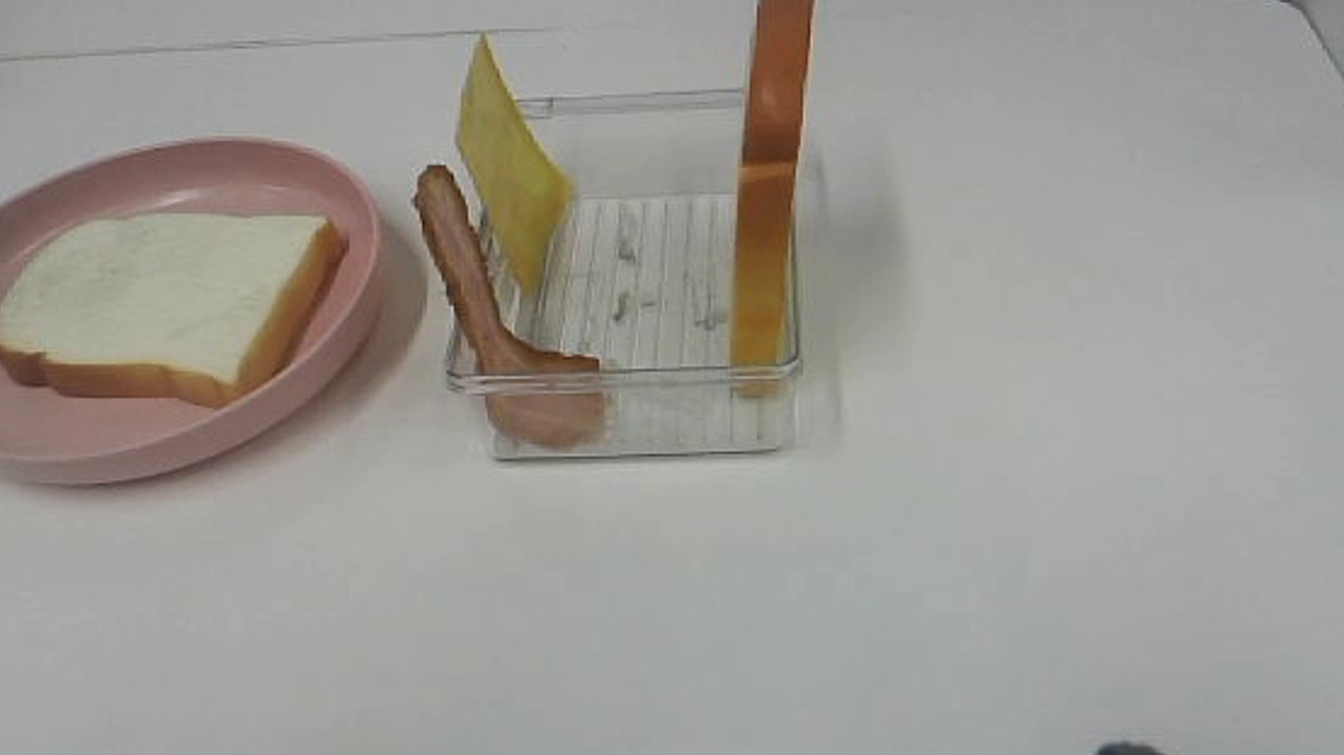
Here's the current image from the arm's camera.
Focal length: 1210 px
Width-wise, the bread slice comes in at 5.1in.
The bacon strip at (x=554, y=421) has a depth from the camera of 18.3in.
